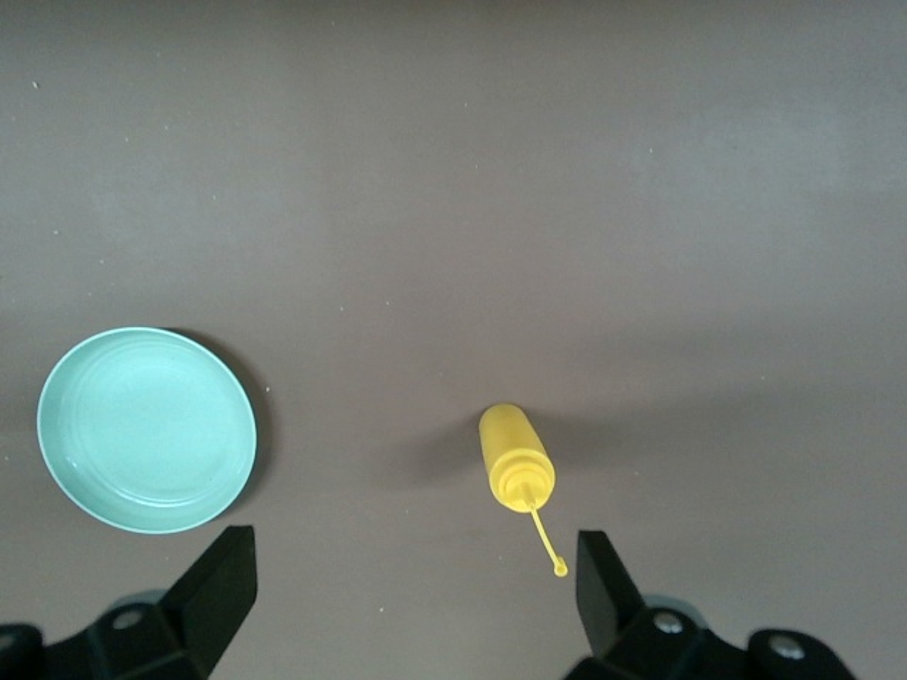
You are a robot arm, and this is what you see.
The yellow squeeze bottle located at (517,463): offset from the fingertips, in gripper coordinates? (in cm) Move 5.7 centimetres right, 5.4 centimetres down and 22.6 centimetres forward.
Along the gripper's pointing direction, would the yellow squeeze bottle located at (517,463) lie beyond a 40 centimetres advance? No
